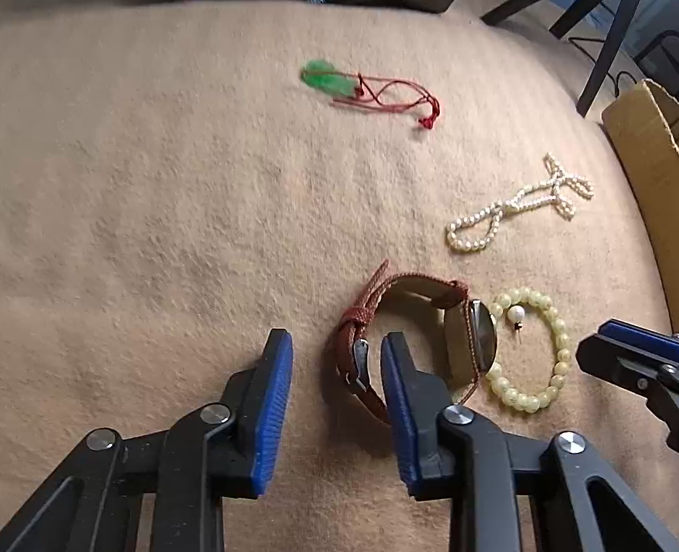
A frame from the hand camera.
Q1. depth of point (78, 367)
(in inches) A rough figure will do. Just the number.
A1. 4

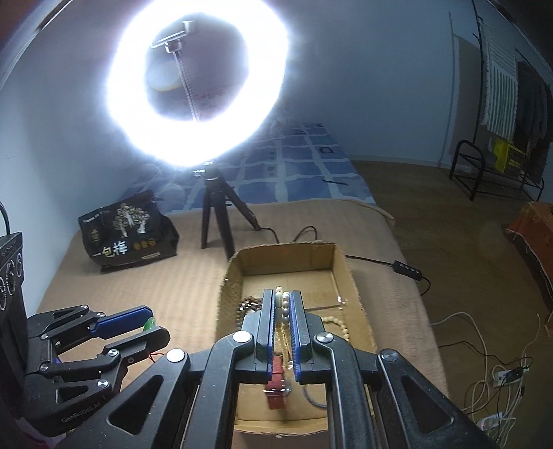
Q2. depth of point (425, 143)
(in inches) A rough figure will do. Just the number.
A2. 53

